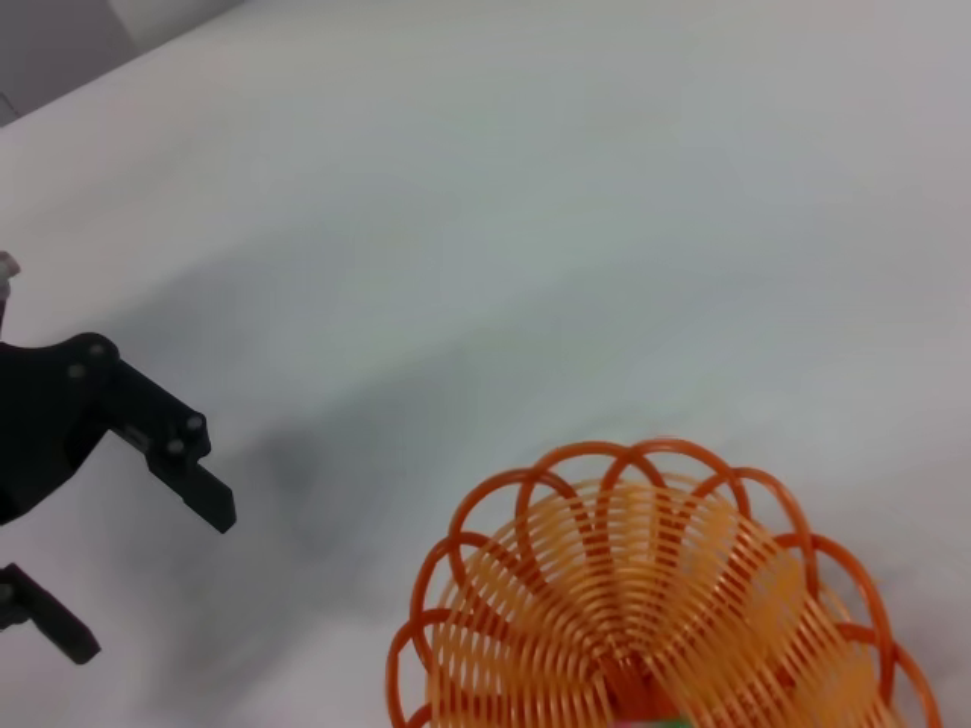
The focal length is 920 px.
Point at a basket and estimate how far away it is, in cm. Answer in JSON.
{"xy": [631, 598], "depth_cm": 27.7}
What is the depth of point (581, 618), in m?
0.28
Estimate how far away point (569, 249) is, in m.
0.40
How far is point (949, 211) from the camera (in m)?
0.35
